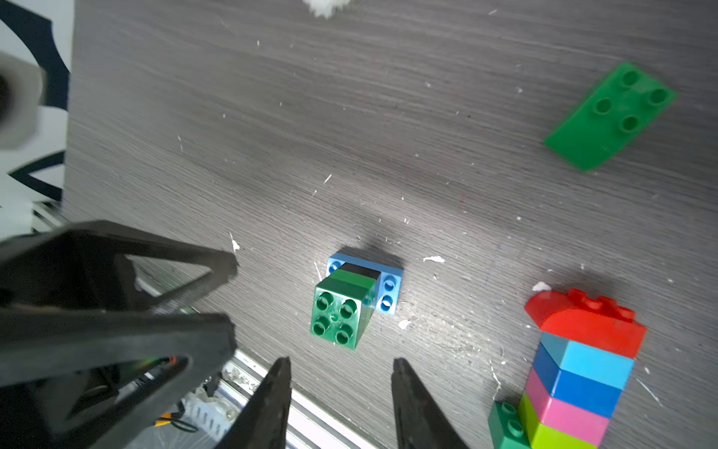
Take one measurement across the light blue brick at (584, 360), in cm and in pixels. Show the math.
True size ≈ 1.8 cm
Edge pixels: (580, 375), (589, 346)
Apparent size = √((589 − 580)² + (375 − 346)²) = 30 px
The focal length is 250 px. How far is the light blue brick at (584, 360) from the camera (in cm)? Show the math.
Distance from the camera = focal length × true size / apparent size = 250 × 1.8 / 30 = 15.0 cm
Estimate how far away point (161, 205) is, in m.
0.309
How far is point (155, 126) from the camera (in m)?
0.298
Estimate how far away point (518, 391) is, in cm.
19.5
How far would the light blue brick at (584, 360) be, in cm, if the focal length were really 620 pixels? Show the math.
Distance from the camera = focal length × true size / apparent size = 620 × 1.8 / 30 = 37.2 cm
